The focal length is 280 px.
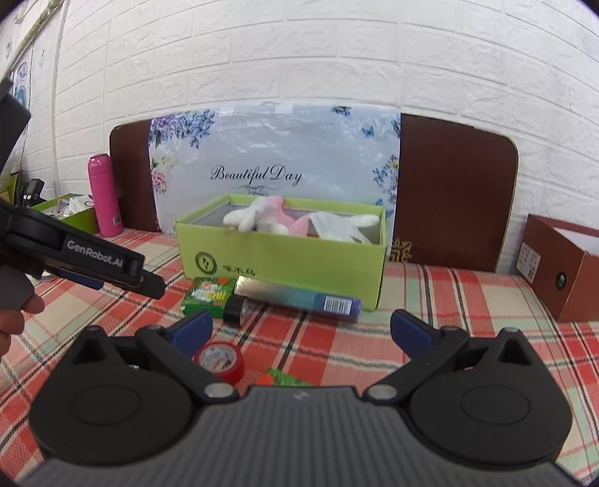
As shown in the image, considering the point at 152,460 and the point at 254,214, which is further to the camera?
the point at 254,214

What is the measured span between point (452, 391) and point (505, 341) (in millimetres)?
38

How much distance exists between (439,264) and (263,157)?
35.3cm

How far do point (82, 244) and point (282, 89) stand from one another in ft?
1.370

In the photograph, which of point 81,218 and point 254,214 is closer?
point 254,214

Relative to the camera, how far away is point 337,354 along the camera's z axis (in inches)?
10.51

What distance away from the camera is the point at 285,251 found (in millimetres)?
320

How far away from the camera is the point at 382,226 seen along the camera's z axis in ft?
1.174

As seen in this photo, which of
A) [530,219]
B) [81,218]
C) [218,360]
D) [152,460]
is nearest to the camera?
[152,460]

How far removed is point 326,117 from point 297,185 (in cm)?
12.2

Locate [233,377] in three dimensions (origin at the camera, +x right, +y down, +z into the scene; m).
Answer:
(-0.060, 0.119, 0.222)

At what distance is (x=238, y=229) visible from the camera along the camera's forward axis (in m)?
0.324

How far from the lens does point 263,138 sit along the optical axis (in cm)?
43.8

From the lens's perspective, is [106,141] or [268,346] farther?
[106,141]

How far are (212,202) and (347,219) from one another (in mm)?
219

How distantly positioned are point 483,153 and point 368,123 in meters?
0.194

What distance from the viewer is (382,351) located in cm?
26.9

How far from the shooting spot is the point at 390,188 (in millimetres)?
416

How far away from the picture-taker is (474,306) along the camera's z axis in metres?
0.318

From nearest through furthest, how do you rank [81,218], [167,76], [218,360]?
[218,360] < [167,76] < [81,218]

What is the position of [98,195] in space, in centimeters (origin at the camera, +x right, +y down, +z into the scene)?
(-46.2, -10.9, 50.7)

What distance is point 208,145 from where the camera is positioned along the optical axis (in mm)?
464

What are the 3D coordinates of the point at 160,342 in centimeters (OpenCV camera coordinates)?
(-4.4, 3.1, 7.6)
